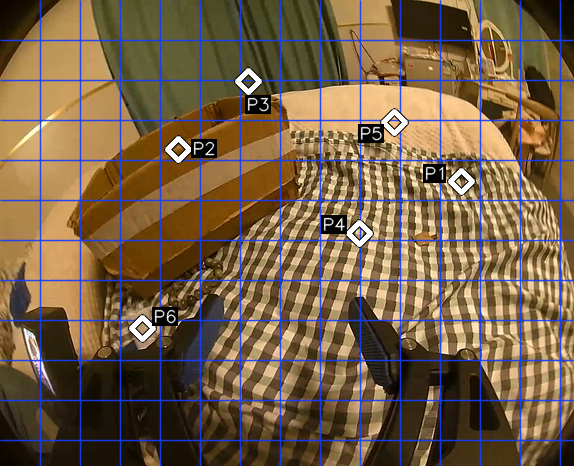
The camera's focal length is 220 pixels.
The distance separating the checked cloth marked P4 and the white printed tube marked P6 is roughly 282mm.
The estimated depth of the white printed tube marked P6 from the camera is 205mm.
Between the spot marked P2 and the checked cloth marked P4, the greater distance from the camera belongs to the checked cloth marked P4.
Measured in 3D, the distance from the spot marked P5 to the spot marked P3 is 2046mm.
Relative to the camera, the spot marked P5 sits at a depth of 347mm.
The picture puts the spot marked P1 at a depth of 244mm.
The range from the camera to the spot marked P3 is 1765mm.
